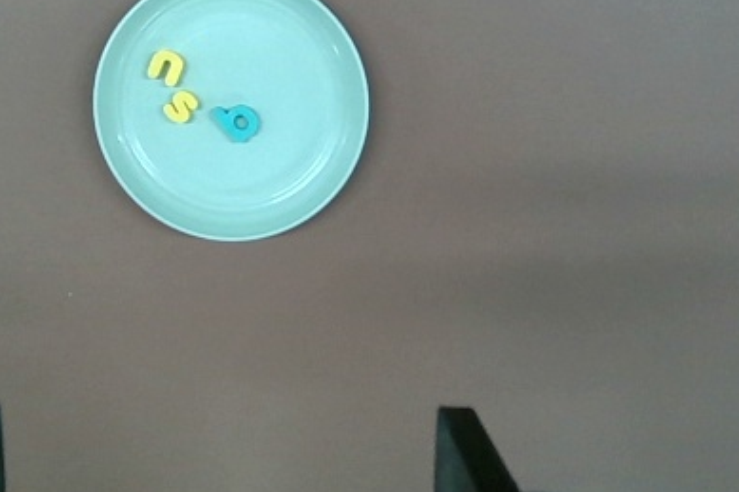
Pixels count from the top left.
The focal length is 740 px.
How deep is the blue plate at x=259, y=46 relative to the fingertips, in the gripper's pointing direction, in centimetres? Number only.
38.7

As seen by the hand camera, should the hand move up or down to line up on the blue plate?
up

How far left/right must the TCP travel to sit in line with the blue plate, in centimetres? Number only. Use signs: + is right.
0.3

